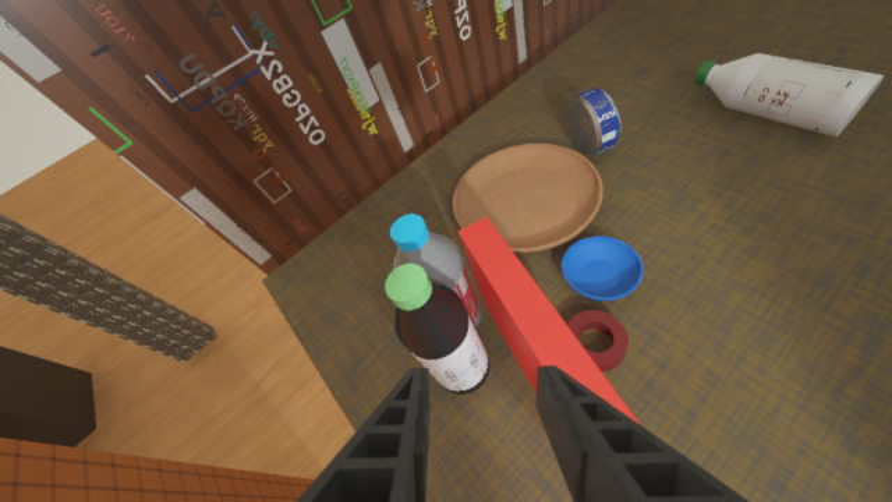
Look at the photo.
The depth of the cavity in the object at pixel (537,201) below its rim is 2.0 cm.
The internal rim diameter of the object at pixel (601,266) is 7.7 cm.
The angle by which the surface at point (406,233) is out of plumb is 89°.
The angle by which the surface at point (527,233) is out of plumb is 89°.
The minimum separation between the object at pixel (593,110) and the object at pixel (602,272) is 14.0 cm.
